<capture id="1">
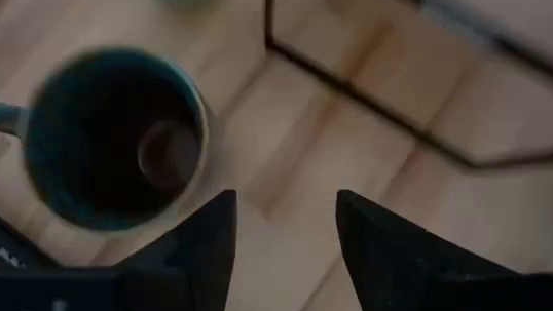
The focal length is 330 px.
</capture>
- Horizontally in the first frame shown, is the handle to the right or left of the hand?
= left
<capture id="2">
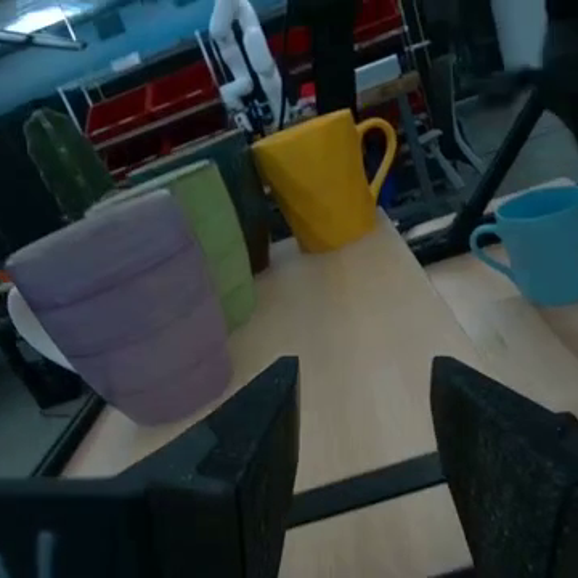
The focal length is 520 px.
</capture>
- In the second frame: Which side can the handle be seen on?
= right
